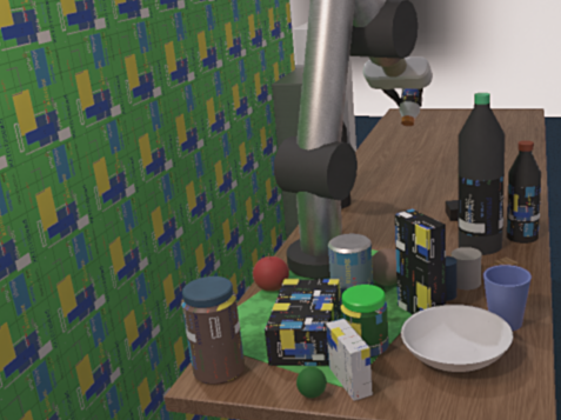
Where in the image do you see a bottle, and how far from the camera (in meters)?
(523, 195), 1.344 meters

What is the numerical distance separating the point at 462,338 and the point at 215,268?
3.444 ft

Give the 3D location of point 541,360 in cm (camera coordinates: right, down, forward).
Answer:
(38.5, 22.3, 100.9)

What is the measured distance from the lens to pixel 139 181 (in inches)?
63.69

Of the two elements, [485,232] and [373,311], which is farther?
[485,232]

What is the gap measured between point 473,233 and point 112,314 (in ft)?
2.553

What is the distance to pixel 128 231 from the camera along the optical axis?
5.201 feet

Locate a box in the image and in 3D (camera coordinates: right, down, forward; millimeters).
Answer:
(302, 322), at (34, 169, 1054)

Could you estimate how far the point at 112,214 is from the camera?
1.523m

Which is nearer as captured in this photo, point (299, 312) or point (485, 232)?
point (299, 312)

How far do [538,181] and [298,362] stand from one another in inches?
24.47

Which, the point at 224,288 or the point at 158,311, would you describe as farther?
the point at 158,311

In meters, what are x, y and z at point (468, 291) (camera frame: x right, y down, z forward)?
(0.334, 0.144, 1.224)

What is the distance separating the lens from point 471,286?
1226 mm

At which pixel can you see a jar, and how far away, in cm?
[213, 330], 100.6 cm

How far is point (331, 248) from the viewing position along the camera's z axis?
1.188 metres

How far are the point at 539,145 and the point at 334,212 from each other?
942 millimetres

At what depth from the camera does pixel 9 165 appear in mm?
1232

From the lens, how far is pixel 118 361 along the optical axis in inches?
61.68

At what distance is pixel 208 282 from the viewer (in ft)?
3.401
